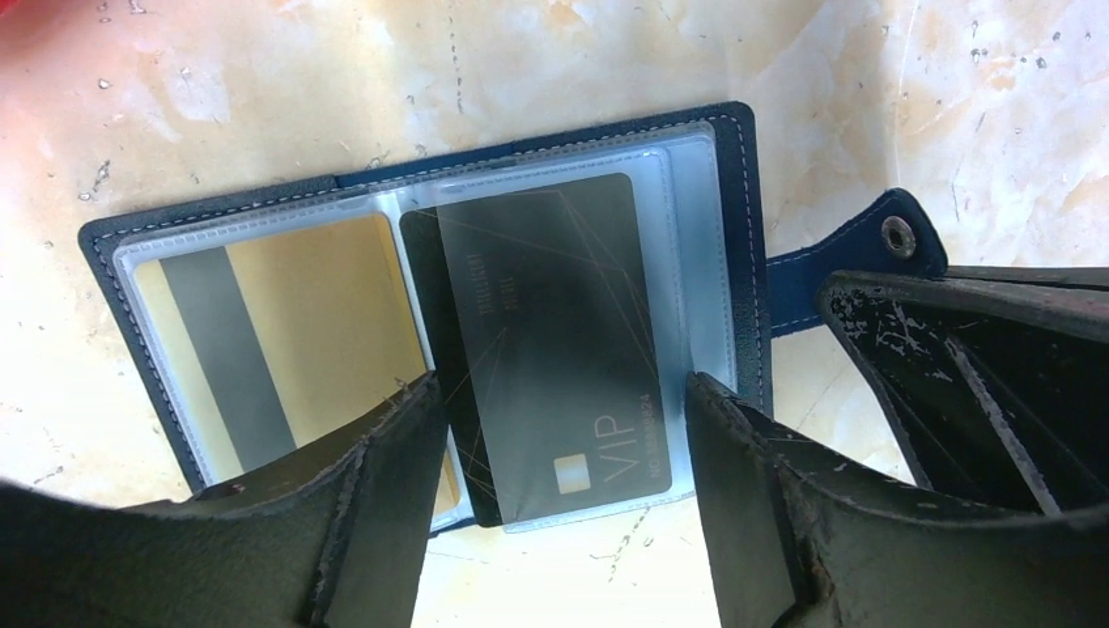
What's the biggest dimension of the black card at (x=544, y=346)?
about 0.091 meters
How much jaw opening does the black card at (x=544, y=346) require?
about 0.057 meters
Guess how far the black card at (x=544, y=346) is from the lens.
about 0.149 meters
